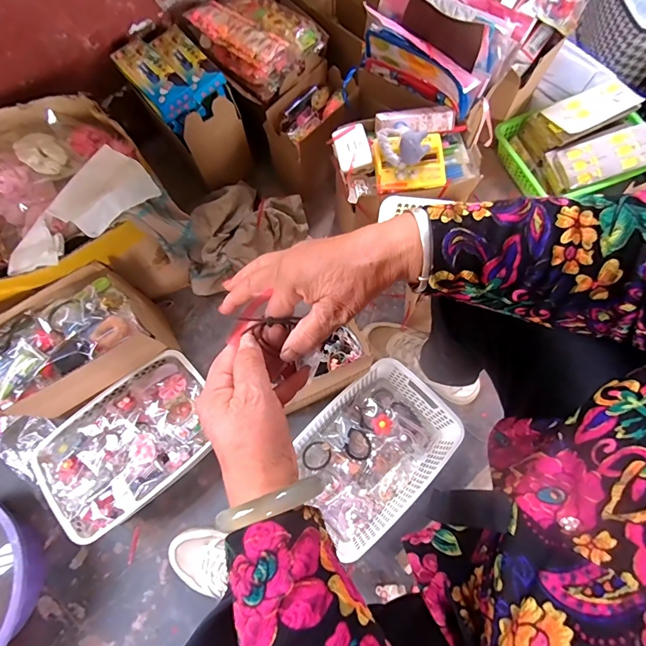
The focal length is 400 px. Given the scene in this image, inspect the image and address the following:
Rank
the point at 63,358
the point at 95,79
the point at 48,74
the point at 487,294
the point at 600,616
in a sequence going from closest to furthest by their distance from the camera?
the point at 600,616 → the point at 487,294 → the point at 63,358 → the point at 48,74 → the point at 95,79

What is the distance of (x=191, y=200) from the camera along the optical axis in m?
1.088

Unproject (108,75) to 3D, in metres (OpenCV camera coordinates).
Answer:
(-0.456, -0.528, 0.844)

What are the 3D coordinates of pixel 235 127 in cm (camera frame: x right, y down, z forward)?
(-18.6, -41.4, 84.0)

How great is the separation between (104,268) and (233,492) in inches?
21.24

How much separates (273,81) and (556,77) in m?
0.773

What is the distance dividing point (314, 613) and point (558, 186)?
973mm

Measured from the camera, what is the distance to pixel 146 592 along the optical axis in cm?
67.4

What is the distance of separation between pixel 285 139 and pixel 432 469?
0.685 metres

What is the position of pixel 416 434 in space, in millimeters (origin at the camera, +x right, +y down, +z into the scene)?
(171, 204, 727)

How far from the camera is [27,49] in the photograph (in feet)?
2.327

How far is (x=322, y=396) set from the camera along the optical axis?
0.740 metres

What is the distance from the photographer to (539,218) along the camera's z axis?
27.9cm

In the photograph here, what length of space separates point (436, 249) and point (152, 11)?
2.985 ft

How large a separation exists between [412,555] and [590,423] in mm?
232

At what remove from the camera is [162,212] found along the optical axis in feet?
2.284

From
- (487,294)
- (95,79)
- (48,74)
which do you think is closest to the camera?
(487,294)

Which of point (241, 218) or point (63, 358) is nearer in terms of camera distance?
point (63, 358)

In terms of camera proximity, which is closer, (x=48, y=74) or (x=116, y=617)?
(x=116, y=617)

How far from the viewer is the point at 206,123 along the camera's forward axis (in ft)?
2.585

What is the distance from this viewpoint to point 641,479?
208mm

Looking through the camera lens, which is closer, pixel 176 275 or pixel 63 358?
pixel 63 358

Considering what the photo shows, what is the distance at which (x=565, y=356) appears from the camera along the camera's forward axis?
376mm
